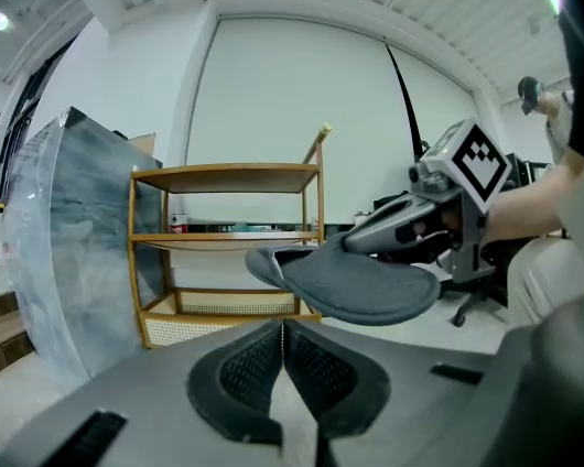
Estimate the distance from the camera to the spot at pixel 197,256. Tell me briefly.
Estimated at 72.4cm.
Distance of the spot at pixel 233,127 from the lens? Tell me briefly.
Looks like 89.0cm.
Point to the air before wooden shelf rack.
225,176
